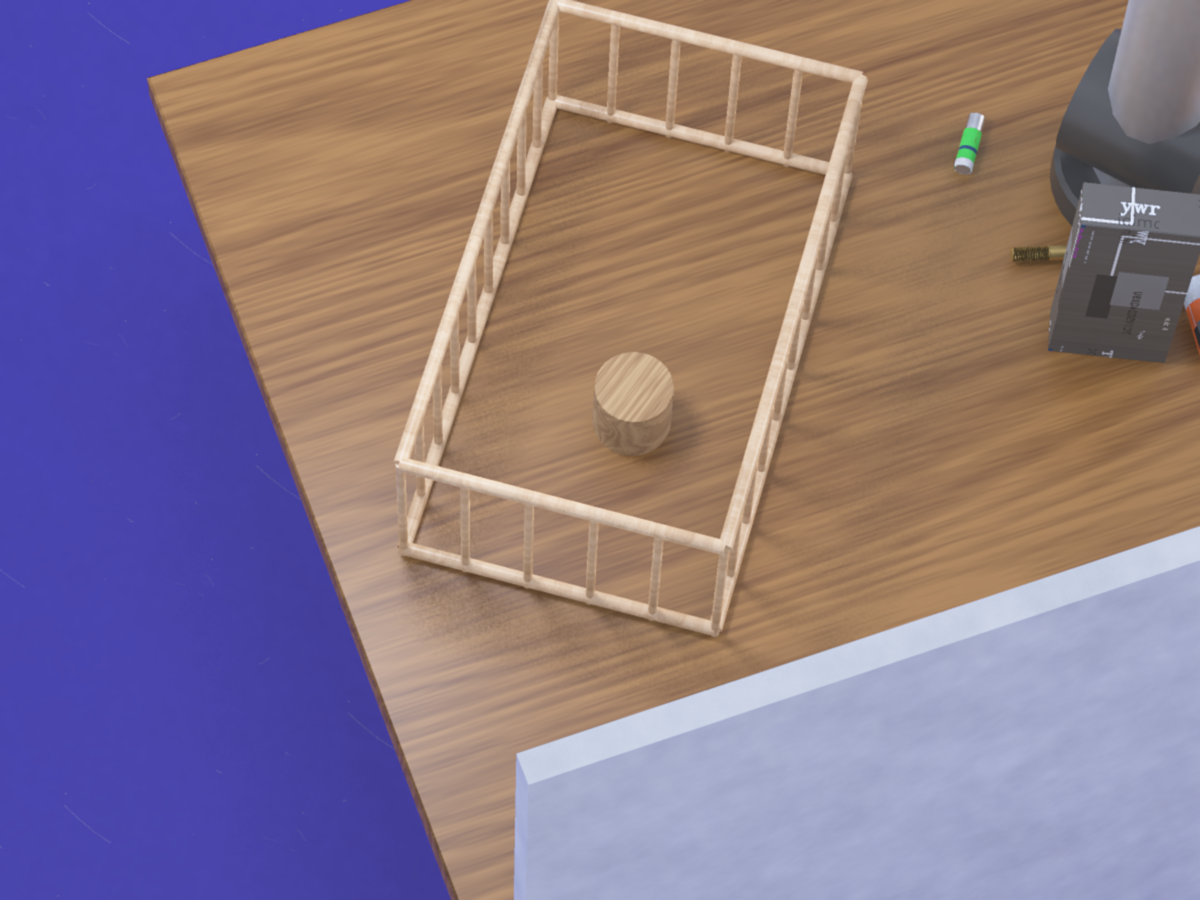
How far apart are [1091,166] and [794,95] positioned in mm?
247

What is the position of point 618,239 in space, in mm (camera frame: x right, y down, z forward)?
(14, -164, 3074)

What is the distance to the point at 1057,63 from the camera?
315.9 cm

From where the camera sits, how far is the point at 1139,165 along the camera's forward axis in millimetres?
2994

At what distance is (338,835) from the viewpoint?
3588mm

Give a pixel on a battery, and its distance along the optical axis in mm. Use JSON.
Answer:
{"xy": [969, 143], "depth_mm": 3106}

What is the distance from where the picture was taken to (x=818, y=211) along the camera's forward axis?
114.85 inches

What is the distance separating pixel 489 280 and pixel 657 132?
0.201 meters

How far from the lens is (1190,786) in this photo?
2661mm

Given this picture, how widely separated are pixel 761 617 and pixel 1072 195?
0.427m

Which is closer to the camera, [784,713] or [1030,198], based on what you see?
[784,713]

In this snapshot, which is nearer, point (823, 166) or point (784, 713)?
point (784, 713)

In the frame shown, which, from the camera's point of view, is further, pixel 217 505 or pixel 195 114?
pixel 217 505

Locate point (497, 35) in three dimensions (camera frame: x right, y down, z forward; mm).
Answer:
(-82, -331, 3157)

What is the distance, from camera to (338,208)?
121.28 inches

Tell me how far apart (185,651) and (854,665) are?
150.7 centimetres

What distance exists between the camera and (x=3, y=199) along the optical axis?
3.883 meters

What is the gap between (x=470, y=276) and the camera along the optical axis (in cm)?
288.9
